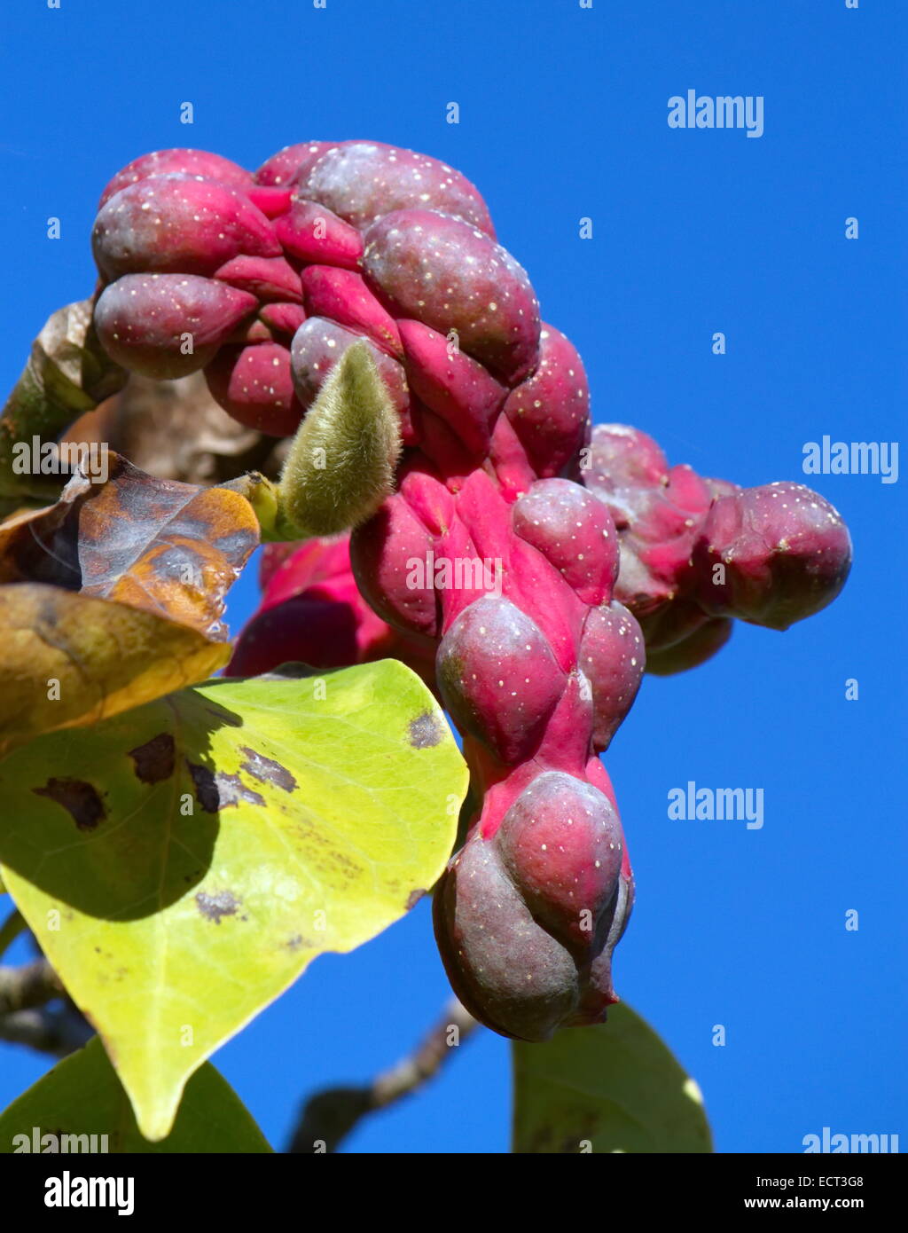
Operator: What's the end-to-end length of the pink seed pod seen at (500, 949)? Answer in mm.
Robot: About 15 millimeters, I think.
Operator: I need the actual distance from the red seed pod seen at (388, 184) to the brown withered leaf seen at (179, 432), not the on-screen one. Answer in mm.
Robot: roughly 62 millimeters
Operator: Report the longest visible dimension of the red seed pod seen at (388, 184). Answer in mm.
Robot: Probably 14 millimeters.
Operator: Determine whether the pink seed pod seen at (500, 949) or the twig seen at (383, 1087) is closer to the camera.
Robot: The pink seed pod, I think.
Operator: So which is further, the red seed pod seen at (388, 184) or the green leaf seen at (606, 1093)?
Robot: The green leaf, I'd say.
